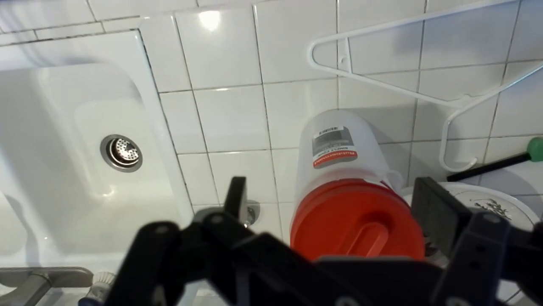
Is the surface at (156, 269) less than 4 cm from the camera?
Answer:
no
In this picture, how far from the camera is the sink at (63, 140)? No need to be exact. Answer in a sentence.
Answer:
In this image, the depth of the sink at (63, 140) is roughly 79 cm.
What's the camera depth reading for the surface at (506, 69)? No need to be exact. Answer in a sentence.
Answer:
The surface at (506, 69) appears at a camera distance of 42 cm.
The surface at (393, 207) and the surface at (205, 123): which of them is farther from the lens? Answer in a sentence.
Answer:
Seen from the camera, of the surface at (393, 207) and the surface at (205, 123) the further one is the surface at (205, 123).
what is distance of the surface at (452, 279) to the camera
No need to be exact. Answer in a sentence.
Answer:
The camera sees the surface at (452, 279) at a depth of 8 cm.
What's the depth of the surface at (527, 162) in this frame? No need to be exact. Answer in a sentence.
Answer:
The distance between the lens and the surface at (527, 162) is 48 cm.
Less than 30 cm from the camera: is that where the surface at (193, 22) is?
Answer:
no
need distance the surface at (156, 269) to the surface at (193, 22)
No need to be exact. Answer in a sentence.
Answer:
The surface at (193, 22) lies at a distance from the surface at (156, 269) of about 41 cm.
